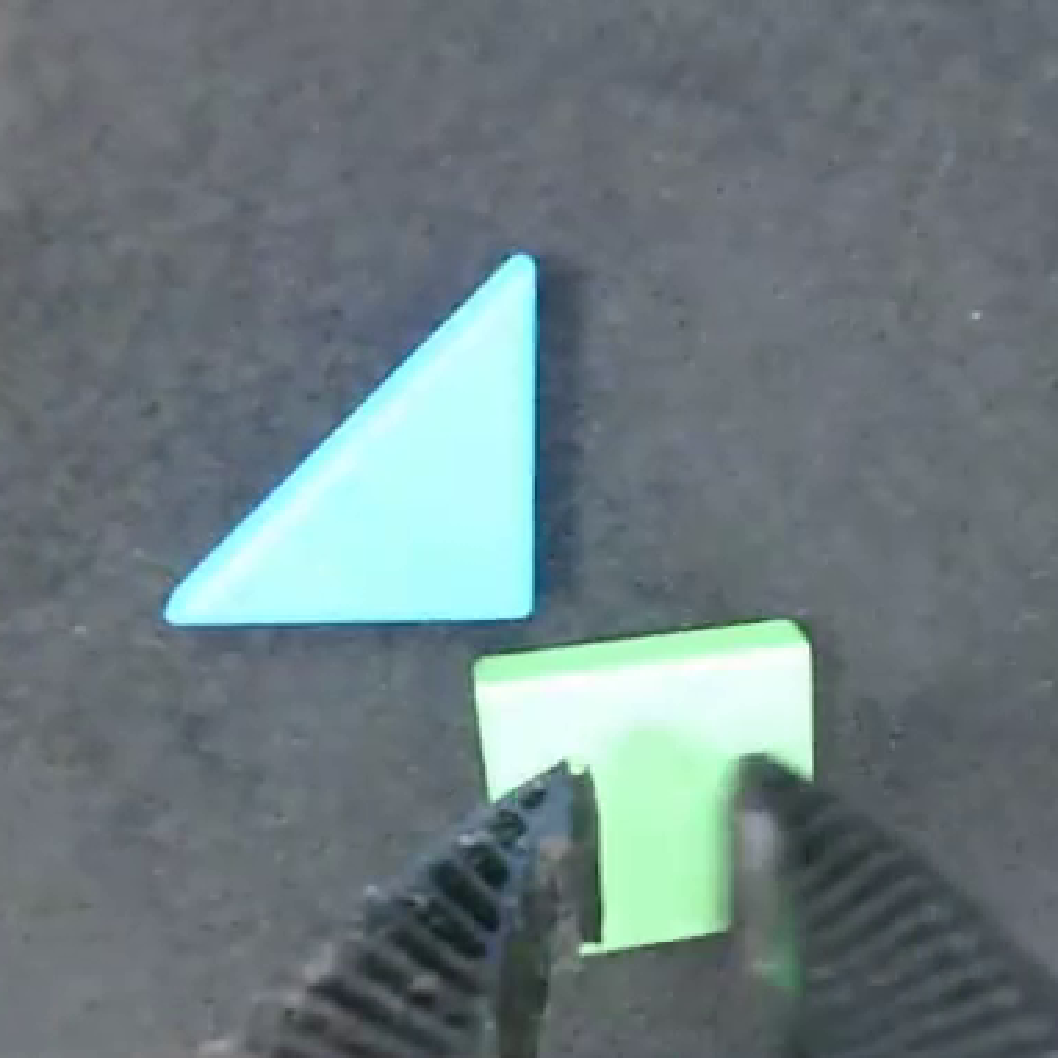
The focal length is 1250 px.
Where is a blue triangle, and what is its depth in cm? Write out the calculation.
Position in the image: (414, 502)
Endpoints: (338, 427), (524, 617)
Size in the image = √((524 - 338)² + (617 - 427)²) = 266 px
True size ≈ 2.6 cm
Depth = focal length × true size / size in the image = 1250 × 2.6 / 266 = 12.2 cm
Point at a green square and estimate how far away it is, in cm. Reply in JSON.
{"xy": [646, 704], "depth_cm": 13.3}
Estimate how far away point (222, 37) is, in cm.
10.9
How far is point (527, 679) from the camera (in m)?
0.132
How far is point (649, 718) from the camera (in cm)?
13.3
